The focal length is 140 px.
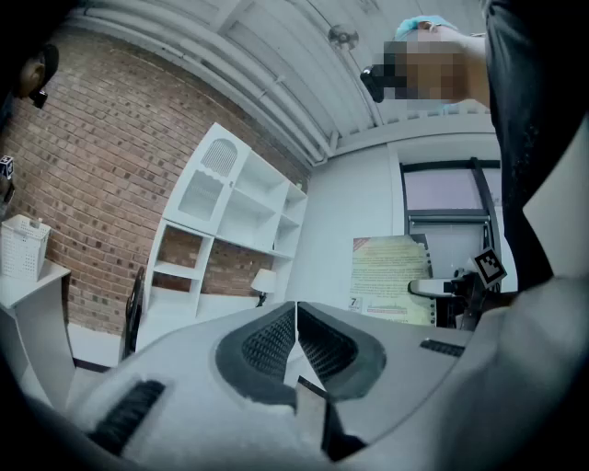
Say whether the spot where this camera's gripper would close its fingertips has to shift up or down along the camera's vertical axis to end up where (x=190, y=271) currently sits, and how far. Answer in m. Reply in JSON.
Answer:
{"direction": "down", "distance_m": 0.174}

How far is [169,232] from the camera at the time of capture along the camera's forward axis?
75.1 cm

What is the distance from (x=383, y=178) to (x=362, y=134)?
0.710 m

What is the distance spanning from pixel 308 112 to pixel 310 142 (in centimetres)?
41.8

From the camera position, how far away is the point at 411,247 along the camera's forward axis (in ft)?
0.796

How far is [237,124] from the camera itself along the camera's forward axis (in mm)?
1078

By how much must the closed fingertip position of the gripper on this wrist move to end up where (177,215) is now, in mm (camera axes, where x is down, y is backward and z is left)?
(-149, -465, 602)

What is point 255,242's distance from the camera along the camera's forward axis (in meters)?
1.144

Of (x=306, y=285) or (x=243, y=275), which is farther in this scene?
(x=306, y=285)

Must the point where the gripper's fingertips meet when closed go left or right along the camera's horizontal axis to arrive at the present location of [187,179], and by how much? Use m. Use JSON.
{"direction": "left", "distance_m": 0.574}

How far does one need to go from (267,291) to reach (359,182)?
56.92 inches

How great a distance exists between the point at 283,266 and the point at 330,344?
1.235m

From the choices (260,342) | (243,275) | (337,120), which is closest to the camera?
(260,342)

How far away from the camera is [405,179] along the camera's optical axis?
1.391m

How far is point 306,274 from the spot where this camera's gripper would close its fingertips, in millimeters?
1415

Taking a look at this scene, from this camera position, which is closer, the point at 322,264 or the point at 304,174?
the point at 322,264

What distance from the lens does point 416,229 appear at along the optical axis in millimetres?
1154

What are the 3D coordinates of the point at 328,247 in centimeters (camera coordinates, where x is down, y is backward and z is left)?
(13.7, -141.2, -34.1)

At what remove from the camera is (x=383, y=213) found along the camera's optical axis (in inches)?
45.43

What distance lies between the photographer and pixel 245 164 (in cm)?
102.1

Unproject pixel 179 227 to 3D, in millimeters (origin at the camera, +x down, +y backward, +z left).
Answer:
(-36, -592, 589)

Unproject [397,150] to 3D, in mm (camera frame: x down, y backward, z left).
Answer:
(-943, -1204, -1137)

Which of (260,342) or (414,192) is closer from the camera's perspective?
(260,342)

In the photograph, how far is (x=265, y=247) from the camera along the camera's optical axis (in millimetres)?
1043

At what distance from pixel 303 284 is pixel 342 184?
123.8 cm

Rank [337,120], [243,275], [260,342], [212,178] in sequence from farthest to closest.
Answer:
[337,120], [243,275], [212,178], [260,342]

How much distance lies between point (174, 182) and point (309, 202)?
4.788 feet
